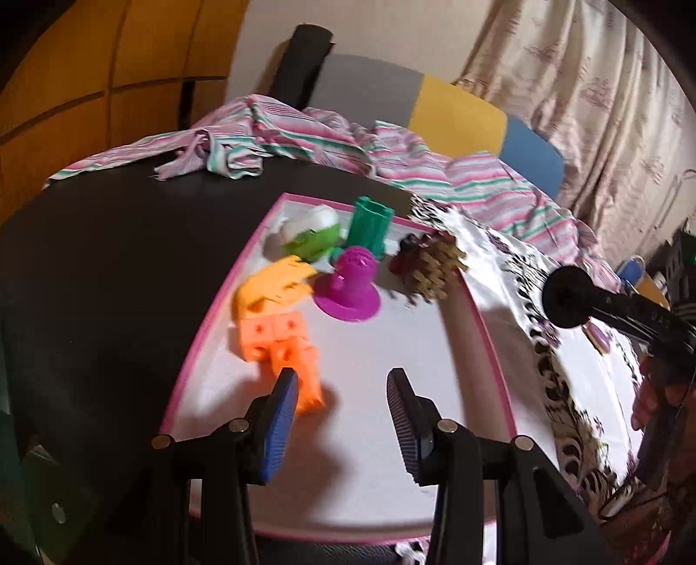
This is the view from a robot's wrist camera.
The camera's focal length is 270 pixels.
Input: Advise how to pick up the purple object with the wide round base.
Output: Close the jaws gently around its narrow upright part above the round base, then lift it straight up.
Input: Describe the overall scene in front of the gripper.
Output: A white tray with a pink rim holds several colourful small objects, including orange, purple, green and brown pieces. It rests between a dark surface and a white cloth with a dark floral pattern. A striped cloth, a grey, yellow and blue panel and a patterned curtain are behind it, and a hand holds a black device at the right.
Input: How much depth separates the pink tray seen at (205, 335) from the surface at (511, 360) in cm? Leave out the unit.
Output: 8.5
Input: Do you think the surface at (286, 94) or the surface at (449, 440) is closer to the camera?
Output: surface at (449, 440)
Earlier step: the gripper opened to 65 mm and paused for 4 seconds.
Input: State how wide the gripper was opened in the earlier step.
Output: 65 mm
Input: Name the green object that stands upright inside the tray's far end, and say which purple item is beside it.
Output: A green tube-like piece, beside the purple round-based object
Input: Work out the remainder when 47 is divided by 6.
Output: 5
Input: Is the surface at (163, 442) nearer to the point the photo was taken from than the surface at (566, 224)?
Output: Yes.
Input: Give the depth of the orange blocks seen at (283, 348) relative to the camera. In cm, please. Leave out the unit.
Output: 15.0
